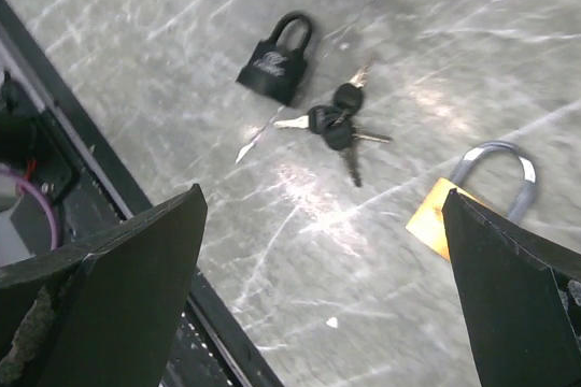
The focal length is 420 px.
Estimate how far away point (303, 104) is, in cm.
39.7
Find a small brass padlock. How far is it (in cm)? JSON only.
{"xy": [426, 226], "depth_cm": 32.6}
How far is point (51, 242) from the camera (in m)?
0.484
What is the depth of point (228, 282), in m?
0.398
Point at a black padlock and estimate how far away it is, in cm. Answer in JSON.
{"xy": [272, 73], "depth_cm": 38.2}
